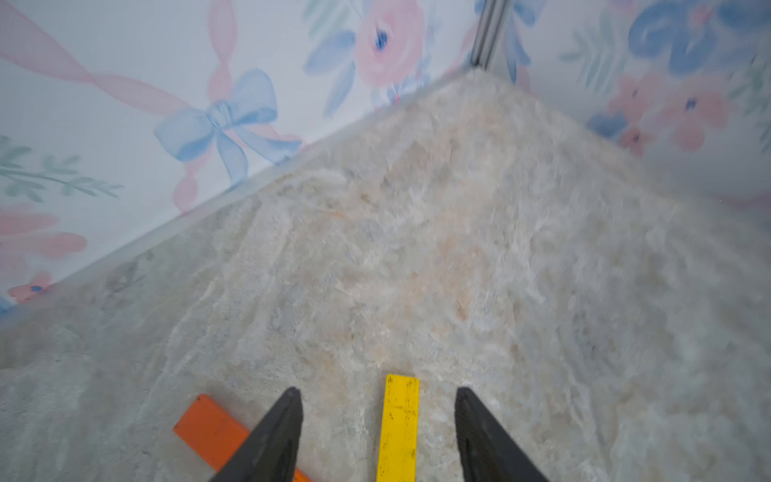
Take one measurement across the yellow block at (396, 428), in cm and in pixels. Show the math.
True size: about 2.9 cm
Endpoints: (381, 427), (417, 430)
Size in pixels = sqrt((417 - 381)^2 + (430 - 427)^2) = 36 px
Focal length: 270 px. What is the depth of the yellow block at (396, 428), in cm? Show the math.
Distance from the camera = focal length * true size / size in pixels = 270 * 2.9 / 36 = 21.8 cm
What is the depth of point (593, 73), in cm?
44.6
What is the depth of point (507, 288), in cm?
29.7
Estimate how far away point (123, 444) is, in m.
0.225
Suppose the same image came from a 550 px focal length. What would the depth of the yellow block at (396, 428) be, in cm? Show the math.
Distance from the camera = focal length * true size / size in pixels = 550 * 2.9 / 36 = 44.3 cm
